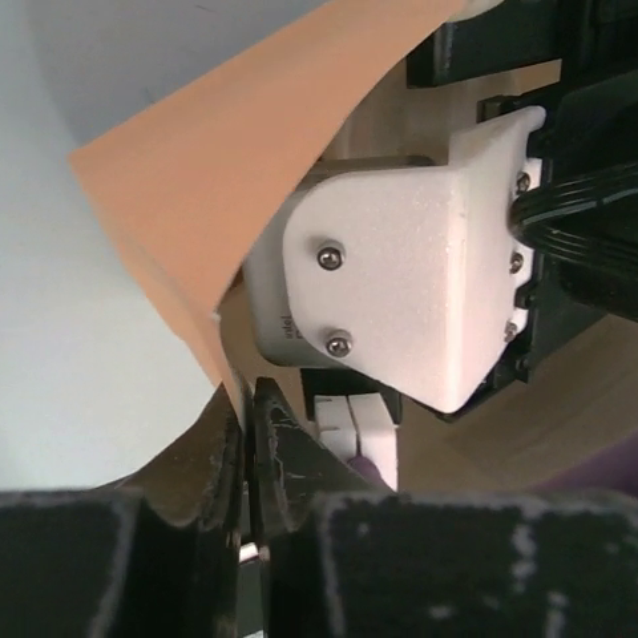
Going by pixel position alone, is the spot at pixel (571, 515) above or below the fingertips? below
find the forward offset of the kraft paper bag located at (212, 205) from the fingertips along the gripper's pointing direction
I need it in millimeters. 14
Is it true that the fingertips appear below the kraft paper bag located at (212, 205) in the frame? yes
